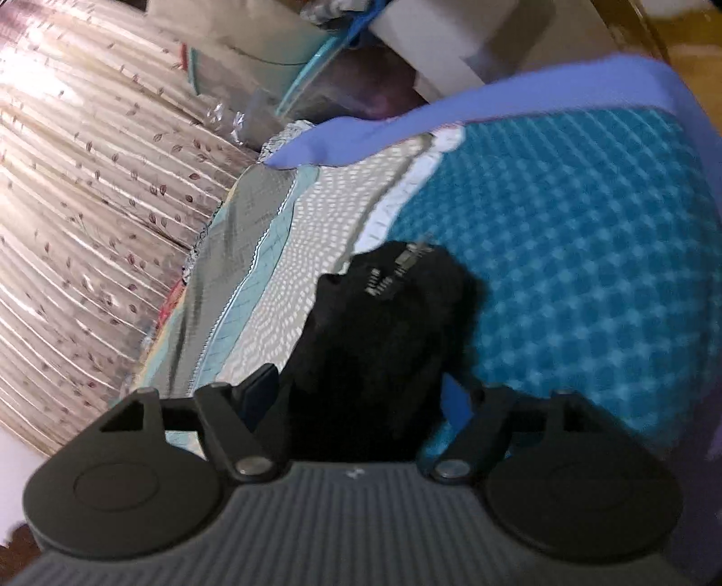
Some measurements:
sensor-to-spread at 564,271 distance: 138 mm.
